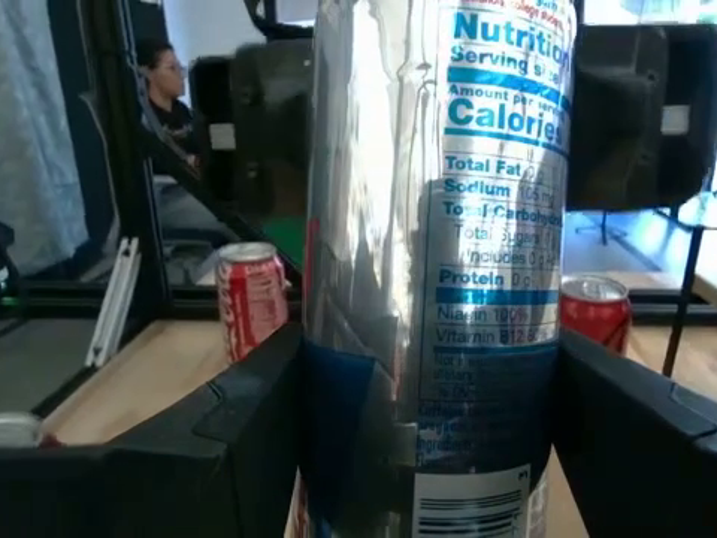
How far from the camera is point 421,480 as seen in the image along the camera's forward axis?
0.255 feet

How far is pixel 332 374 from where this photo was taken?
0.084 meters

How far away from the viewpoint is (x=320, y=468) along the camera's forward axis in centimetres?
8.6

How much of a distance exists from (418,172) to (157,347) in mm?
551

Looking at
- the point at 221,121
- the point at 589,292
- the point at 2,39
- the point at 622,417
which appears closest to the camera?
the point at 622,417

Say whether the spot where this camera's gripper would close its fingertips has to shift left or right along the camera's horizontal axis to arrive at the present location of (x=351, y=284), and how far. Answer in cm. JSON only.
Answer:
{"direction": "left", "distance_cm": 1.9}

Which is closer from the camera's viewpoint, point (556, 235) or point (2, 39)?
point (556, 235)

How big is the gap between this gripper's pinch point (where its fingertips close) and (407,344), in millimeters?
33

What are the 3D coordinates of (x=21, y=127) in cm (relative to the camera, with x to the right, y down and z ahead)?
(-169.4, -71.3, 254.3)

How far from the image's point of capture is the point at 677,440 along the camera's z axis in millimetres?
58

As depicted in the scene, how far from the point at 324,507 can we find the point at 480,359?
0.125ft

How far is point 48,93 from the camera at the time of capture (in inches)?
108.12

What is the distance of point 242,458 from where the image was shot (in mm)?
65

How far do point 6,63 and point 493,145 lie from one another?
3.102 metres

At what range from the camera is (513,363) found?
3.11 inches

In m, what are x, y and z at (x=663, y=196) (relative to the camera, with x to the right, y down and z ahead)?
(0.098, -0.023, 0.149)

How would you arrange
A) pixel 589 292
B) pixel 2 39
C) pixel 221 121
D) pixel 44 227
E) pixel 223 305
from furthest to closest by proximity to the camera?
pixel 44 227 > pixel 2 39 > pixel 223 305 > pixel 589 292 > pixel 221 121

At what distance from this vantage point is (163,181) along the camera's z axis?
1.918 feet

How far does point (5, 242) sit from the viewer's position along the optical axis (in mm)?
643

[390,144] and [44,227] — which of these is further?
[44,227]

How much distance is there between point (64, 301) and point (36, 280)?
0.106 m

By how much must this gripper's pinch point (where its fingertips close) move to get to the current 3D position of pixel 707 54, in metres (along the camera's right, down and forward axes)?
(0.092, -0.086, 0.036)

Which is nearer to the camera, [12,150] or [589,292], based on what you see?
[589,292]

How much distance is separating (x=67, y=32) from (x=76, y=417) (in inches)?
125.16

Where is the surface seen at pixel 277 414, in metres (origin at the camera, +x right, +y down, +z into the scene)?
(-0.013, 0.023, 0.078)

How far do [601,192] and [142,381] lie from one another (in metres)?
0.477

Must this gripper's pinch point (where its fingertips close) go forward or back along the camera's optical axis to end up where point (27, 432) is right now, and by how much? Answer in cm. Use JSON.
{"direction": "forward", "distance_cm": 12.2}
